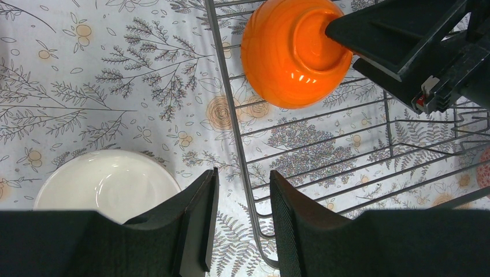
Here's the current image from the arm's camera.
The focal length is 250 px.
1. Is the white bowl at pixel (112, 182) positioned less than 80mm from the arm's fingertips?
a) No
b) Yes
a
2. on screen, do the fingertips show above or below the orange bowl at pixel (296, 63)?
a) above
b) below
b
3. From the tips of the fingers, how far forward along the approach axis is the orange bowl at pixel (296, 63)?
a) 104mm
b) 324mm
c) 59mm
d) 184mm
a
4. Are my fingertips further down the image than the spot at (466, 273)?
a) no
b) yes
a
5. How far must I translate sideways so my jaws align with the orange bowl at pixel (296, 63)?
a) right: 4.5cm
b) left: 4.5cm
a
